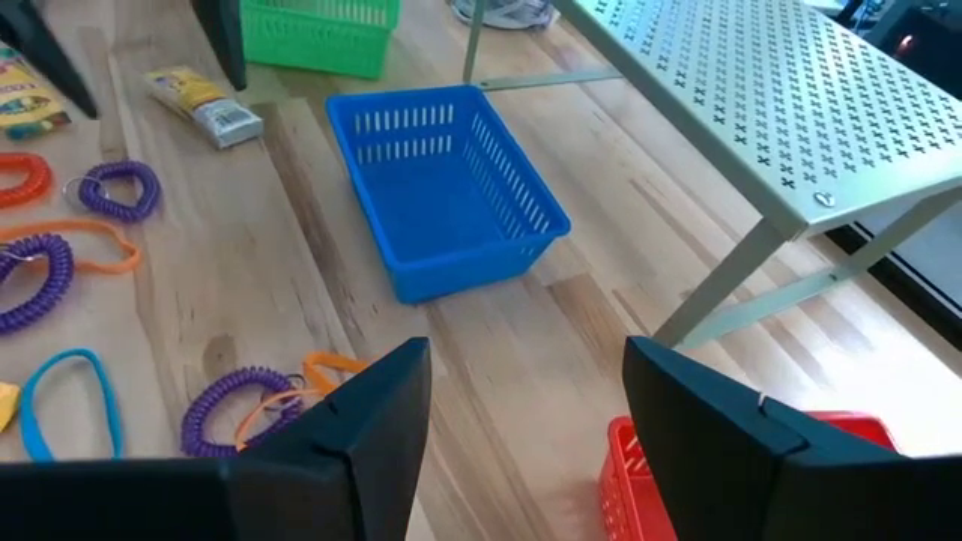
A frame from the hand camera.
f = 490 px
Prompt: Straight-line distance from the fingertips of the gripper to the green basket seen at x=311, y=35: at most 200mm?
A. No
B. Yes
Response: A

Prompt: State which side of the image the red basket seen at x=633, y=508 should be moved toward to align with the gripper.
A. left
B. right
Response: A

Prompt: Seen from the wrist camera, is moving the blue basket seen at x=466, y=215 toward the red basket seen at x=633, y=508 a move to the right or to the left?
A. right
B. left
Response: A

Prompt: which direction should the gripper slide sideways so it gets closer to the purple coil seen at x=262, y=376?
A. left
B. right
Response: A

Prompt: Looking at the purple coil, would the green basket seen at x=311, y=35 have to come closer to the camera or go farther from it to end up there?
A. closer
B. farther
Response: A

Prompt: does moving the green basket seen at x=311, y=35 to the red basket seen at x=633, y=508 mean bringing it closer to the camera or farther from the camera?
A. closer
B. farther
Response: A

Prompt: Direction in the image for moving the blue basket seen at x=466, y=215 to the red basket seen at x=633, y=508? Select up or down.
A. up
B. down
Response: B

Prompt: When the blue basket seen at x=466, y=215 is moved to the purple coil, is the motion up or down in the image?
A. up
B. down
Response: B

